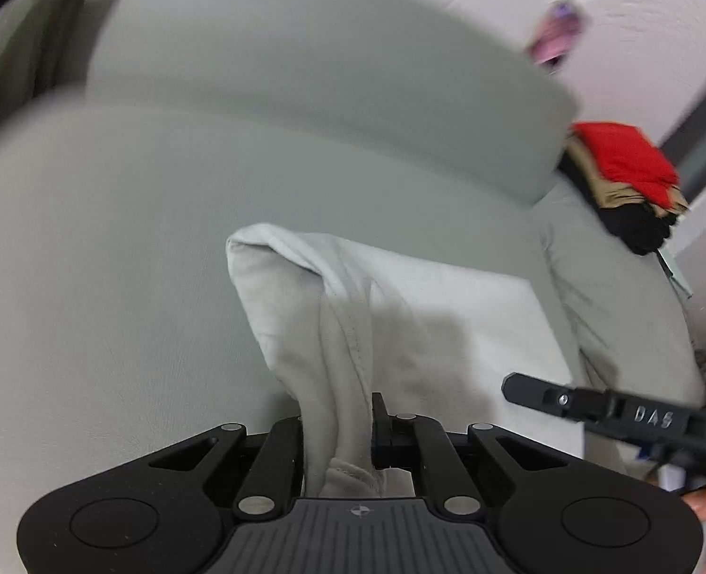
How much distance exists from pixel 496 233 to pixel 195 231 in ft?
1.041

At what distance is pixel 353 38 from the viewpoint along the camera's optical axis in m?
0.431

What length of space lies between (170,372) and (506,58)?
2.076 ft

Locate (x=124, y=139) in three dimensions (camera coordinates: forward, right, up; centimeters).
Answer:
(24.5, -20.2, 13.6)

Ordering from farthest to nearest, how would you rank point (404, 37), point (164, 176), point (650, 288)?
point (404, 37) → point (650, 288) → point (164, 176)

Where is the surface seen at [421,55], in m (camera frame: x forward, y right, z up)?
(0.453, 0.101, 0.362)

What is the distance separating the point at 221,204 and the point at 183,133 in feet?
0.388

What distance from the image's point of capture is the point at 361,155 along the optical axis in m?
0.365

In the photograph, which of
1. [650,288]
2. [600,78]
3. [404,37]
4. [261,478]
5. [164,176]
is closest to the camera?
[261,478]

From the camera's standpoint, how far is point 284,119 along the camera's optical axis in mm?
360

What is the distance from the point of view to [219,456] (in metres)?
0.074

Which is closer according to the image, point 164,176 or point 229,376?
point 229,376

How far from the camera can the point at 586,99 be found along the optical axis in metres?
0.584

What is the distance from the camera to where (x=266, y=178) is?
27.3 cm

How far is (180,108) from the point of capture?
0.308 metres

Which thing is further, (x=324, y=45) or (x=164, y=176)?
(x=324, y=45)

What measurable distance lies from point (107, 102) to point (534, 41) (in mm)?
719

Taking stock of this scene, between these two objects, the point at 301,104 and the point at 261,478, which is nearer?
the point at 261,478

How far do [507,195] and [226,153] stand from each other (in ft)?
1.313

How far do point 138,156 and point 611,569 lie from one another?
1.105 ft

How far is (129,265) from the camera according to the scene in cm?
16.7

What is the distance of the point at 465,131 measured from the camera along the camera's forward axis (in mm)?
521

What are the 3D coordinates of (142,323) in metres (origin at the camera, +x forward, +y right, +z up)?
(0.147, -0.101, -0.015)
